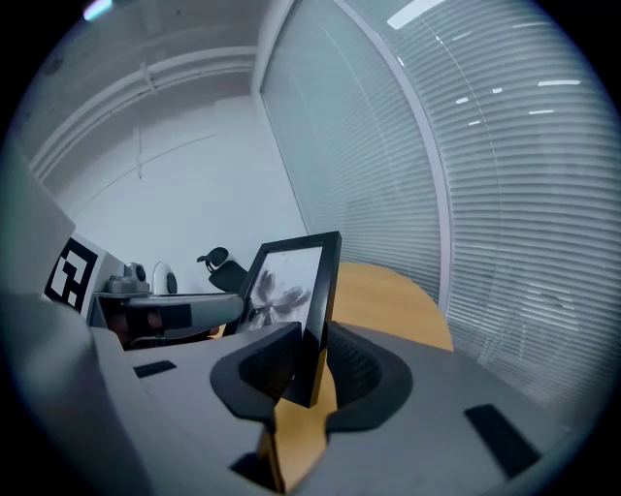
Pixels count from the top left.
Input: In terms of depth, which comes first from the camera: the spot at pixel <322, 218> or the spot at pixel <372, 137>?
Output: the spot at pixel <372, 137>
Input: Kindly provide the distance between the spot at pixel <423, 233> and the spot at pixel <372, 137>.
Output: 46.1 cm
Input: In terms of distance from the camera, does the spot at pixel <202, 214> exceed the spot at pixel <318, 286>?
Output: yes
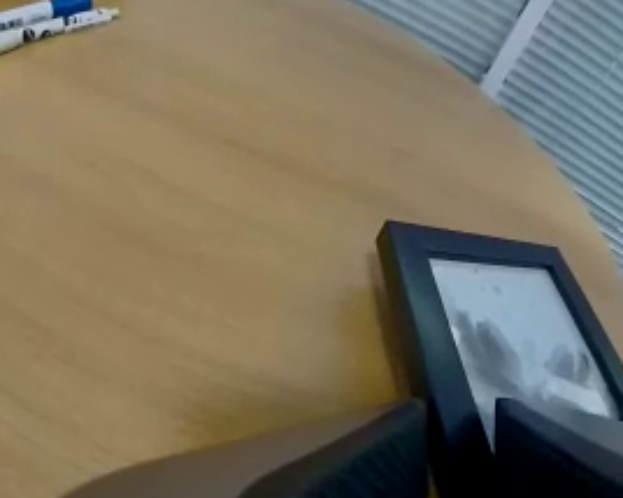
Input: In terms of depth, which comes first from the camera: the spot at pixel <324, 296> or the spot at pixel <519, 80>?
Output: the spot at pixel <324, 296>
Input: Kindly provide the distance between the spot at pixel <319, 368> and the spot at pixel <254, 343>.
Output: 2.6 cm
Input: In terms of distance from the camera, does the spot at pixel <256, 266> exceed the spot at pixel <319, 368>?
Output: yes
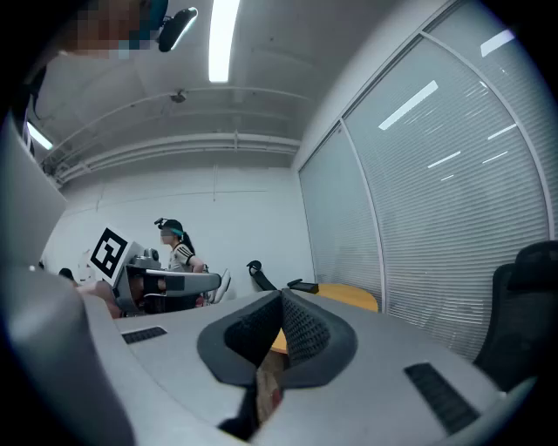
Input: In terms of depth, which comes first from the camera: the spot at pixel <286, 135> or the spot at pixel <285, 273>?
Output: the spot at pixel <285, 273>
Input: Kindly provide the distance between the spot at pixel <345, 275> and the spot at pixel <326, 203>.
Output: 94.7 cm
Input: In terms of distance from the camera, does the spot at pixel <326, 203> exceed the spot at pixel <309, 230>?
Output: no
